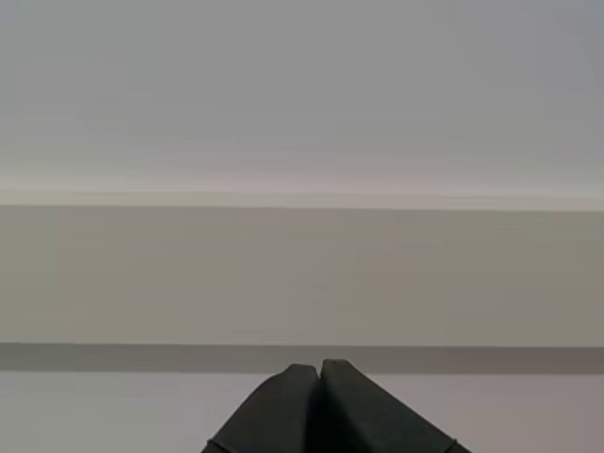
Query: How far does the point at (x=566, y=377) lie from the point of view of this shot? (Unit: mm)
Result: Around 480 mm
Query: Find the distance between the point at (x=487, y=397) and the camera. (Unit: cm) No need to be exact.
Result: Around 48 cm
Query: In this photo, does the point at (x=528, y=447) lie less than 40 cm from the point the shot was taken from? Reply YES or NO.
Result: NO
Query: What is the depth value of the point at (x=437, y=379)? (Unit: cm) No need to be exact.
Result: Around 47 cm
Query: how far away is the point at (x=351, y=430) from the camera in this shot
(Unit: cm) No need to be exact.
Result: Around 8 cm
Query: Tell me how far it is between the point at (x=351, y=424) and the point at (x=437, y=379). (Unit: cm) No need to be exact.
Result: Around 41 cm
